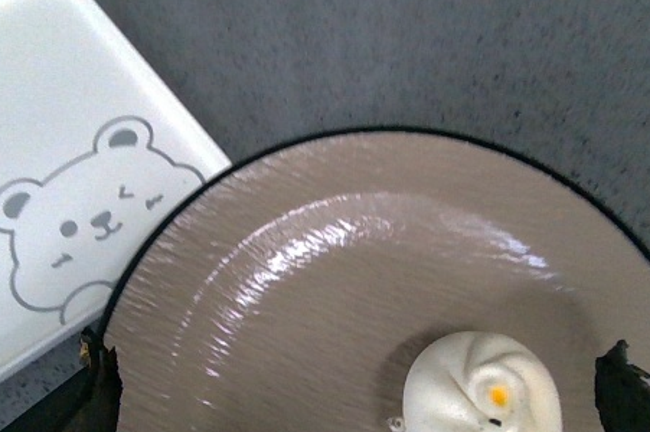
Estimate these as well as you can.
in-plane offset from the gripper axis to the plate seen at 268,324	1 in left and 3 in down
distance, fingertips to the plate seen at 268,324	5 in
